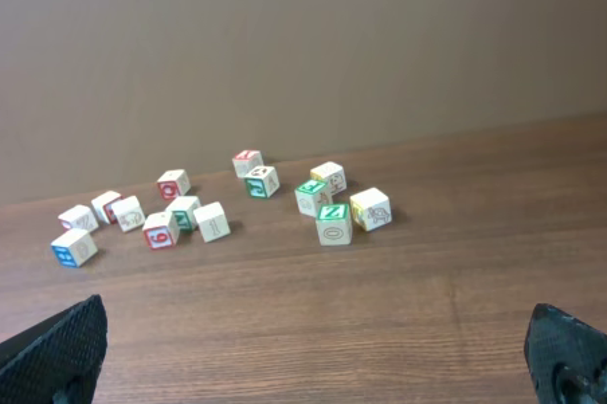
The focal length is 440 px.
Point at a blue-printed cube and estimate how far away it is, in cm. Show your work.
Position in the image: (71, 246)
Endpoints: (65, 231), (83, 263)
Span in the image = √((83 - 65)² + (263 - 231)²) = 37 px
True span ≈ 4.1 cm
Distance from the camera = focal length · true span / span in the image = 440 · 4.1 / 37 = 48.8 cm
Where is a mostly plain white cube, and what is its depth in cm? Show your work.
Position in the image: (210, 222)
Endpoints: (205, 205), (218, 238)
Span in the image = √((218 - 205)² + (238 - 205)²) = 35 px
True span ≈ 3.9 cm
Distance from the camera = focal length · true span / span in the image = 440 · 3.9 / 35 = 49.0 cm
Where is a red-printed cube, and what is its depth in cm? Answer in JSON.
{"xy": [160, 232], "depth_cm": 48.6}
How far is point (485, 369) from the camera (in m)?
0.28
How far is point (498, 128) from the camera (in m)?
0.60
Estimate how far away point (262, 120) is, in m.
0.62
